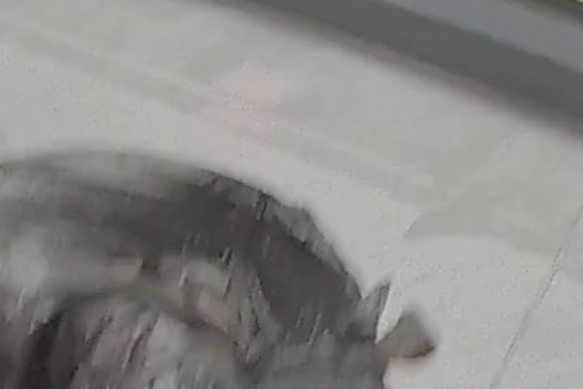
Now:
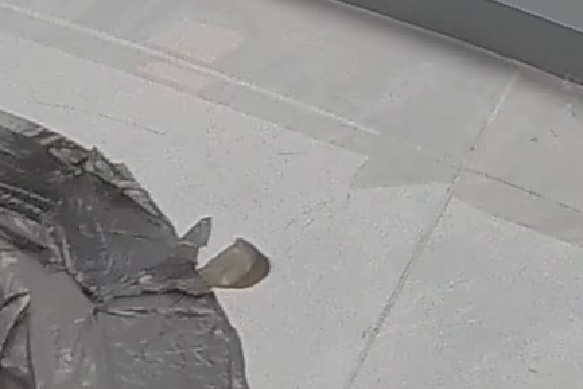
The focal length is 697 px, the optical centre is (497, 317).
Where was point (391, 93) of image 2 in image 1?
[492, 163]
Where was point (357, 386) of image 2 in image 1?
out of view
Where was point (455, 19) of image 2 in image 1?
[555, 91]
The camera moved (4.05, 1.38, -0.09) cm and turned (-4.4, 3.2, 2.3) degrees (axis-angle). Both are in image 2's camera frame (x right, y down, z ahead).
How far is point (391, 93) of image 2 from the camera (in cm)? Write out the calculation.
In image 1: (492, 163)
Lens distortion: too large to triangulate
Estimated depth ≈ 49.4 cm
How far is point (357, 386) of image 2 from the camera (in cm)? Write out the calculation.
In image 1: out of view, so can't triangulate
Estimated depth ≈ 37.9 cm
